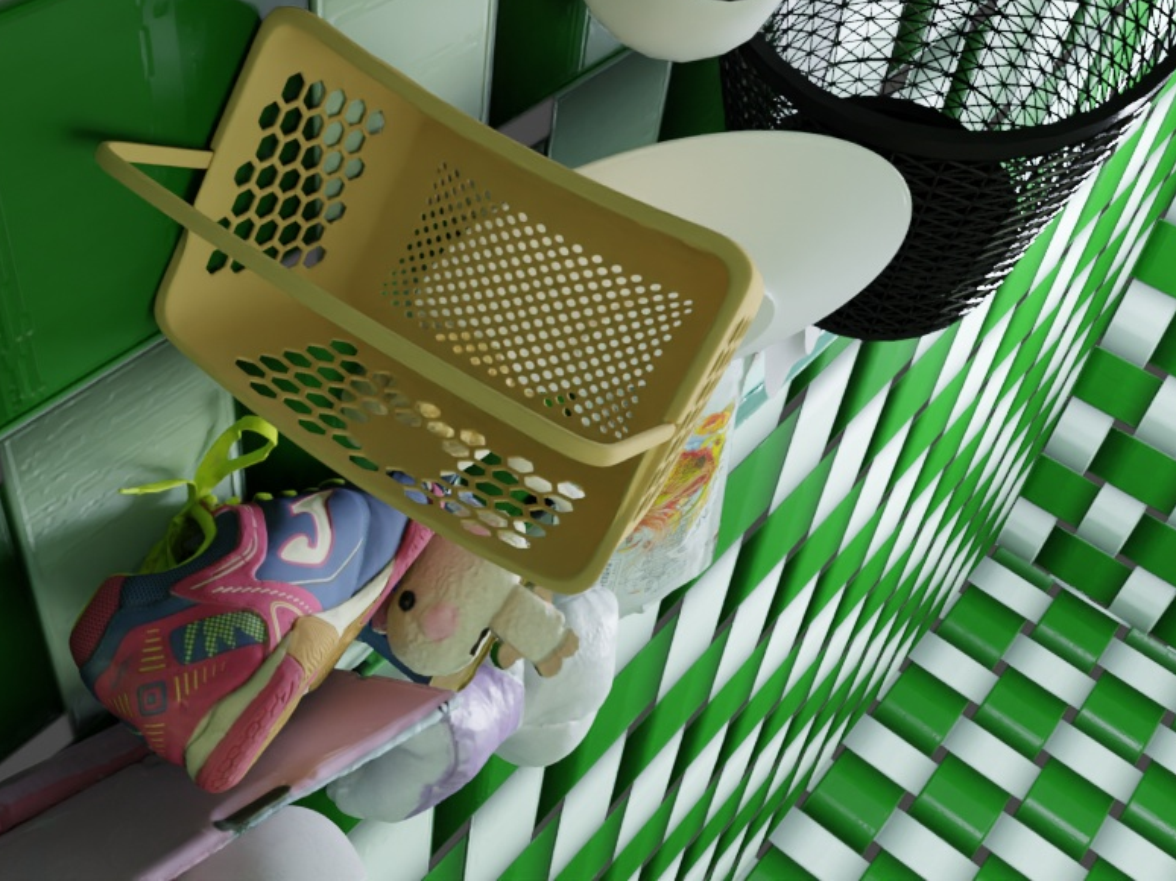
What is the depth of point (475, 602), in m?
0.640
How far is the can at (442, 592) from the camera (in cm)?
74.3
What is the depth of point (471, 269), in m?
0.387
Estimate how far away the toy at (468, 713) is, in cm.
86.0
